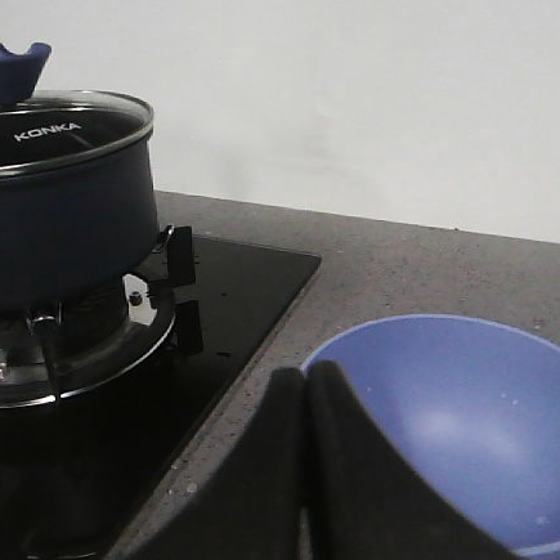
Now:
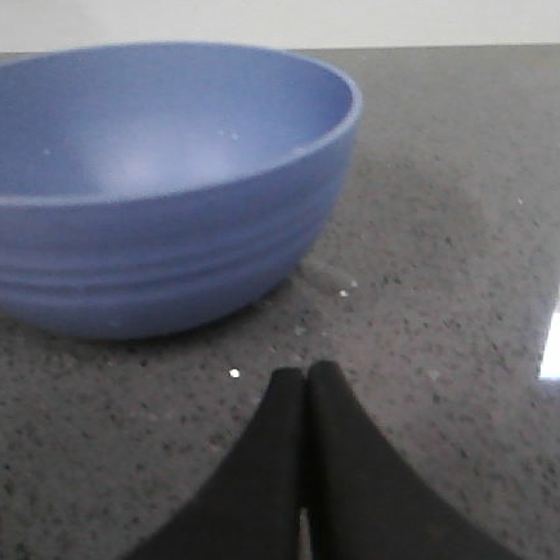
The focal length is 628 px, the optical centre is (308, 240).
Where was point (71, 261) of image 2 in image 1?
out of view
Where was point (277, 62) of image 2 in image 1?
out of view
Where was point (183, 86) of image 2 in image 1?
[478, 353]
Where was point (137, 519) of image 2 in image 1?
out of view
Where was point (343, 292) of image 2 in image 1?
out of view
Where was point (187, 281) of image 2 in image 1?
out of view
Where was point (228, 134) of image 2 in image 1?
[509, 399]
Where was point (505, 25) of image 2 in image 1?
out of view
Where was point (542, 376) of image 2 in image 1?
out of view
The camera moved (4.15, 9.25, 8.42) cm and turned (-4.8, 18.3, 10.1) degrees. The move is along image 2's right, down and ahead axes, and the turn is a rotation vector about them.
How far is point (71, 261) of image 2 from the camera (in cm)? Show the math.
In image 1: out of view, so can't triangulate
Depth: about 15.7 cm
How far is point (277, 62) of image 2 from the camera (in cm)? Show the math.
In image 1: out of view, so can't triangulate
Depth: about 25.8 cm
